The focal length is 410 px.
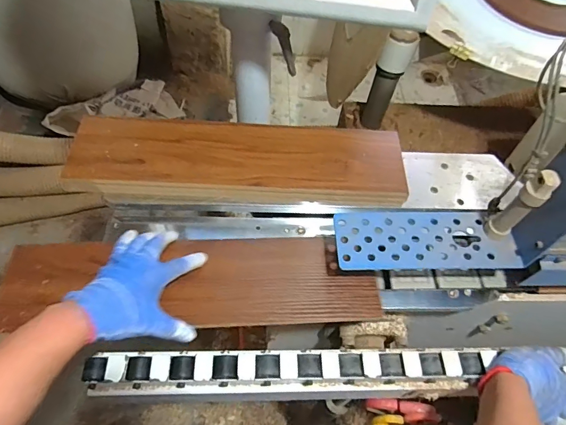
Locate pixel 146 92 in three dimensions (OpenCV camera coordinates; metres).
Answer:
(-0.622, -0.542, 1.842)

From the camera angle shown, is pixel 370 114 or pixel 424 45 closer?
pixel 424 45

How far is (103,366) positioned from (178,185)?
0.238 metres

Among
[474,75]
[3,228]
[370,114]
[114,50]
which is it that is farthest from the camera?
[474,75]

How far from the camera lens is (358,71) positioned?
97.9cm

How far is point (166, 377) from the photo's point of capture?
1.536 ft

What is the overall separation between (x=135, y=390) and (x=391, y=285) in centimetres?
35.0

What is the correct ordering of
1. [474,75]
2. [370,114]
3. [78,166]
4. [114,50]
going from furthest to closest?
[474,75] → [114,50] → [370,114] → [78,166]

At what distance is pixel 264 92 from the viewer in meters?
0.651

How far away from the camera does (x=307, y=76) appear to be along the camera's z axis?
2.176 metres

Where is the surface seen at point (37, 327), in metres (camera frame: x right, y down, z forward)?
(-0.228, 0.107, 0.377)

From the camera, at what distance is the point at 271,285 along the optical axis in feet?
1.751

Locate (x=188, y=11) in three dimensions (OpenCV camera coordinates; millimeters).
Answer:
(-429, -912, 1844)

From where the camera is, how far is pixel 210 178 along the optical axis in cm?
55.1

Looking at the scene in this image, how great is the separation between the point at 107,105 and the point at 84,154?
1258mm

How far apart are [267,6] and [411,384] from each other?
49.0cm

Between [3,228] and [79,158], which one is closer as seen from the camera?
[79,158]

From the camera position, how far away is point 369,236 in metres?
0.511

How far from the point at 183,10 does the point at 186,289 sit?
170.7 centimetres

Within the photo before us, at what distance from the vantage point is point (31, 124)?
6.077 feet

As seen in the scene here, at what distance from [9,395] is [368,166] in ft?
1.574

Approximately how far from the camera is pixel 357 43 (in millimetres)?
1057

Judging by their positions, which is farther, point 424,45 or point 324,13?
point 424,45
